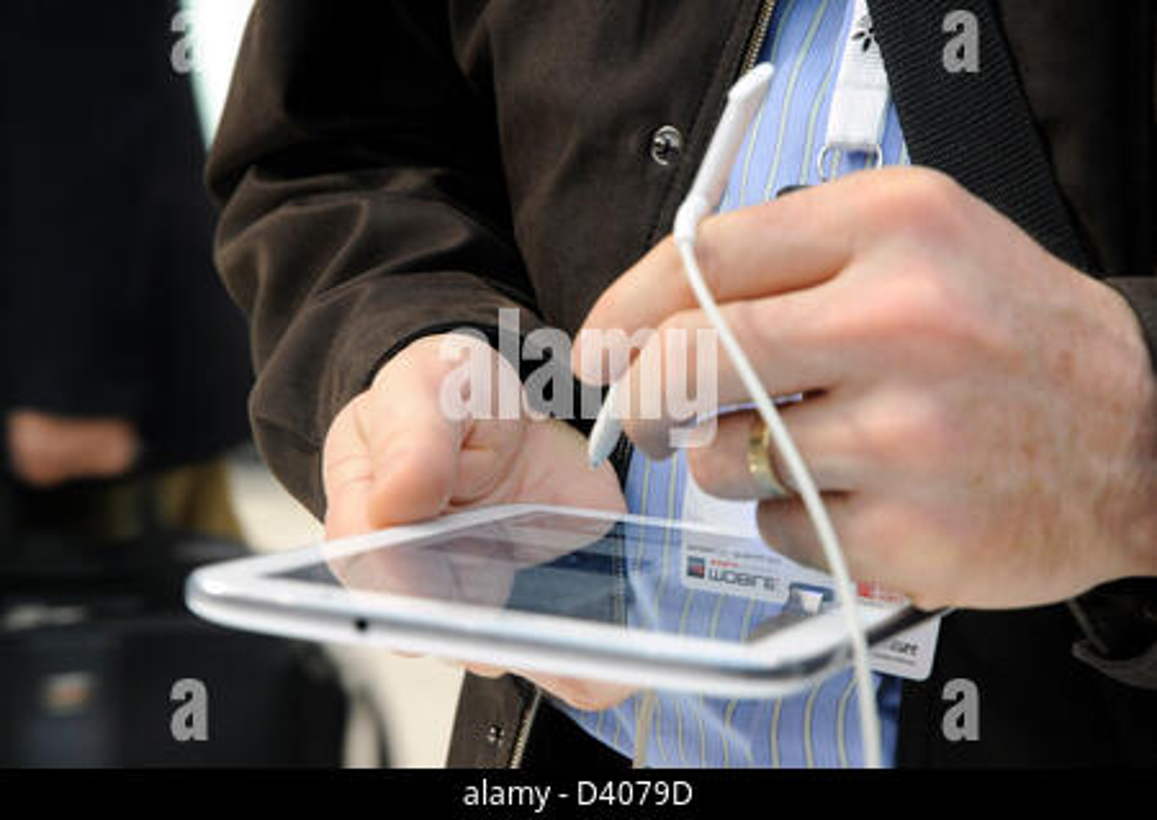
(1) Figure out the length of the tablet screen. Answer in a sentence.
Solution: The longest measurement of the tablet screen is around 16 centimetres.
